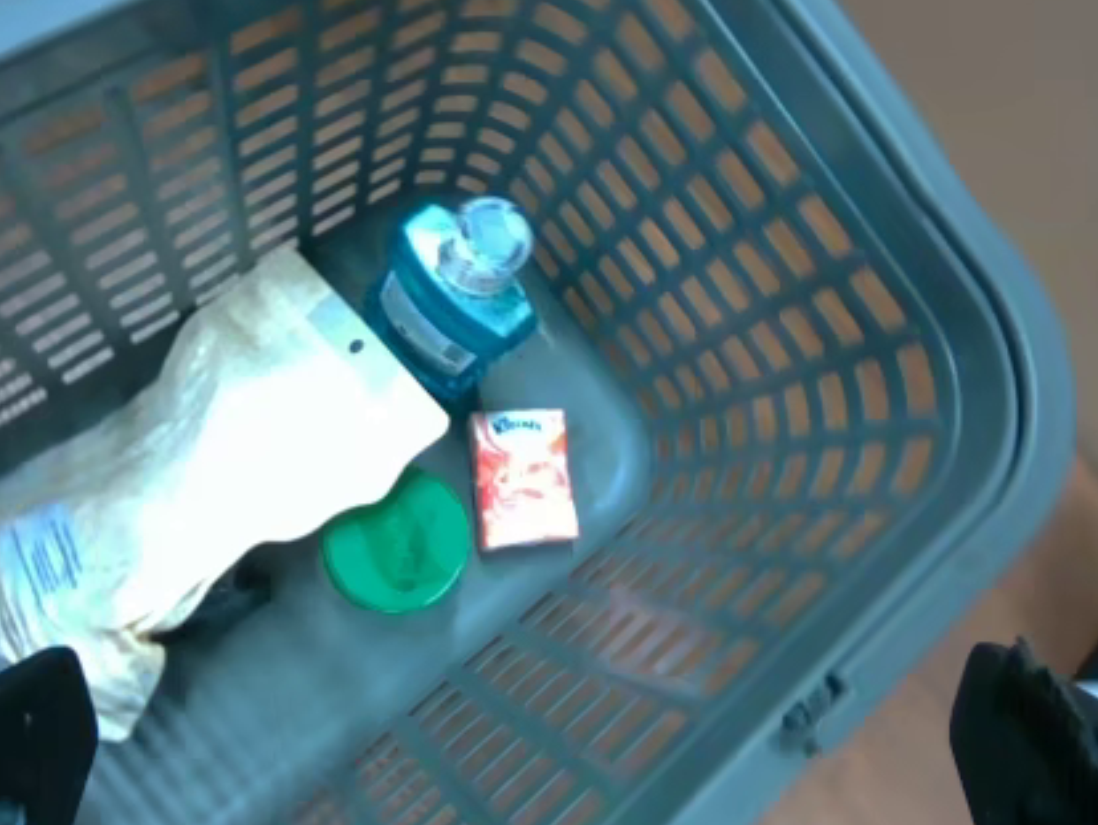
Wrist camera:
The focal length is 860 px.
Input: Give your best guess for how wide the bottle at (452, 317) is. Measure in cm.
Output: 7.2
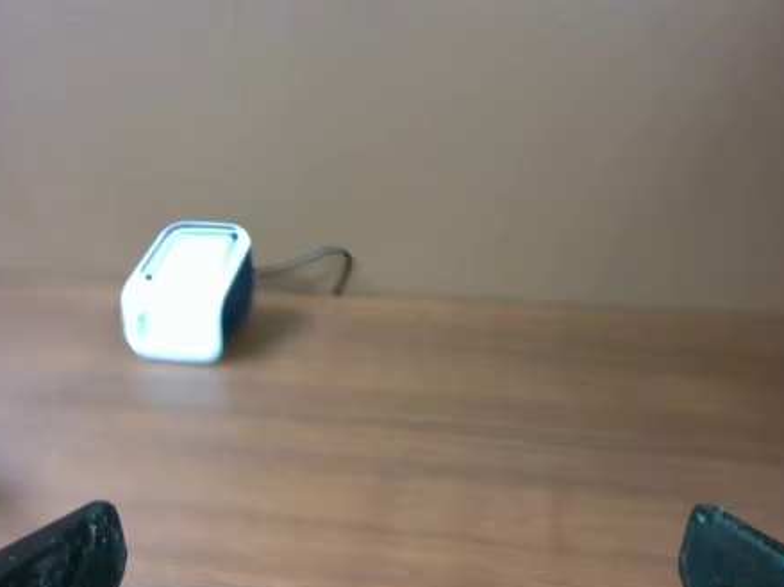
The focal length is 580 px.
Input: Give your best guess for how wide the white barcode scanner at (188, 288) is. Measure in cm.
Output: 11.2
